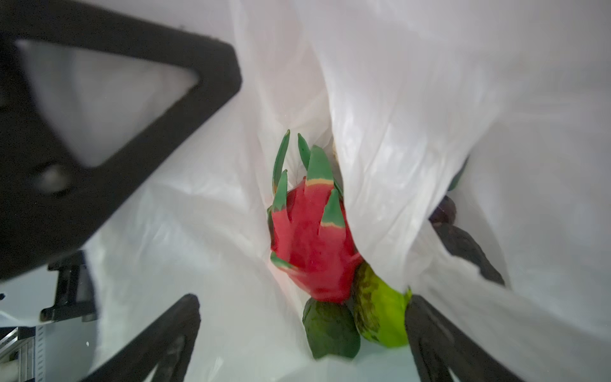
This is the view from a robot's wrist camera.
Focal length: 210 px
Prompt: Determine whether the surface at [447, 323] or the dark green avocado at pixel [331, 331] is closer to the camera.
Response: surface at [447, 323]

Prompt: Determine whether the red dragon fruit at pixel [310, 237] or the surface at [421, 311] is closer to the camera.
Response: surface at [421, 311]

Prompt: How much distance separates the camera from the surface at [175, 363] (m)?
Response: 0.082

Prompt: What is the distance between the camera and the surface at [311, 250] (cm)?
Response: 19.5

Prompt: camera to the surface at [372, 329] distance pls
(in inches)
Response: 7.7

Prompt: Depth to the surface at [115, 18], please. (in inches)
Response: 2.1

